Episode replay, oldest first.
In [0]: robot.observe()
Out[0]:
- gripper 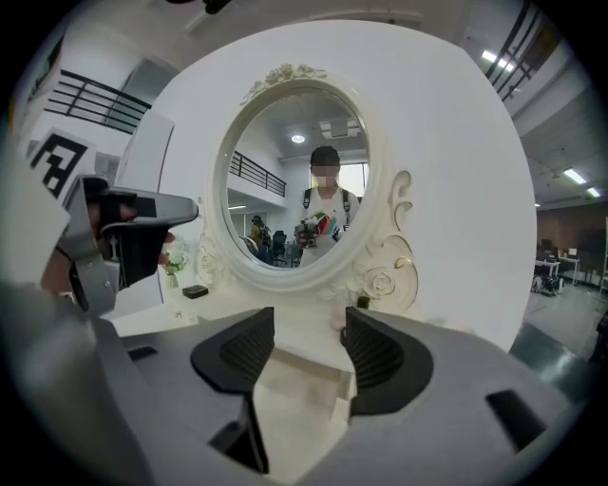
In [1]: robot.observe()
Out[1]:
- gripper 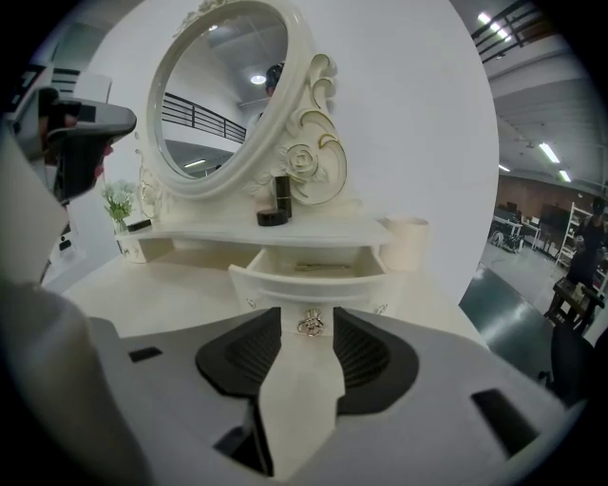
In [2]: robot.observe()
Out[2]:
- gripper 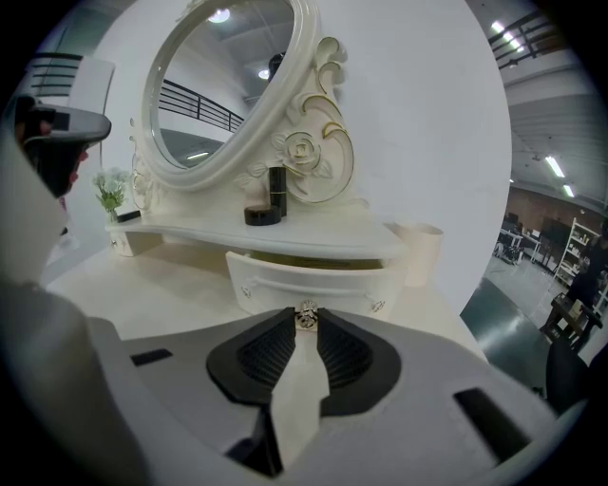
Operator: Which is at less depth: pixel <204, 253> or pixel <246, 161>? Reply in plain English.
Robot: Measured from the camera, the closer of pixel <204, 253> and pixel <246, 161> is pixel <246, 161>.
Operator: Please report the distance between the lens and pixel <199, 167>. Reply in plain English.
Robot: In camera coordinates, pixel <199, 167> has a depth of 232 millimetres.
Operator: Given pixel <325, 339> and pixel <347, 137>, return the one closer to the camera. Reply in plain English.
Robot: Between pixel <325, 339> and pixel <347, 137>, the lens is nearest to pixel <325, 339>.
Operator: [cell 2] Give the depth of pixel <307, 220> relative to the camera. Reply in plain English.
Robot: The photo places pixel <307, 220> at a depth of 202 millimetres.
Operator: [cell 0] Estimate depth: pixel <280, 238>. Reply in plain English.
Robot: Relative to the camera, pixel <280, 238> sits at a depth of 378 millimetres.
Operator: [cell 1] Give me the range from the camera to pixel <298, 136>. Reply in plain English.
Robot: The estimated depth of pixel <298, 136> from the camera is 236 millimetres.
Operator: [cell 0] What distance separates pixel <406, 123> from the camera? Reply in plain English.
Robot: Pixel <406, 123> lies at roughly 242 millimetres from the camera.
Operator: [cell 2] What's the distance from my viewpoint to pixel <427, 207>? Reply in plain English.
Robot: From the lens, pixel <427, 207> is about 240 millimetres away.
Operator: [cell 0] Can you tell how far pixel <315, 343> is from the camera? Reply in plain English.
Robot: The distance between the lens and pixel <315, 343> is 224 millimetres.
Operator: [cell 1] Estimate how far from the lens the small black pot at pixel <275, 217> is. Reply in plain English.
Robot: The estimated depth of the small black pot at pixel <275, 217> from the camera is 215 millimetres.
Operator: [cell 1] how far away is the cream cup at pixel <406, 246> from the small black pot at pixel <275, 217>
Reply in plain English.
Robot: Measured in 3D, the distance from the small black pot at pixel <275, 217> to the cream cup at pixel <406, 246> is 215 millimetres.
